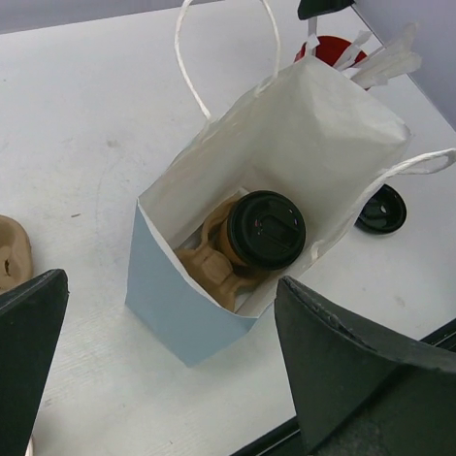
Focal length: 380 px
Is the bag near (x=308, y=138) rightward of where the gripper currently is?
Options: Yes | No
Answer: Yes
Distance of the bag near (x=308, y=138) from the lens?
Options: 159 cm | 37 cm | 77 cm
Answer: 37 cm
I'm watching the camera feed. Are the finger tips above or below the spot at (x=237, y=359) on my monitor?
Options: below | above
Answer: above
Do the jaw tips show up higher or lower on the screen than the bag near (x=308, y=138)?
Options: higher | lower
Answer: lower
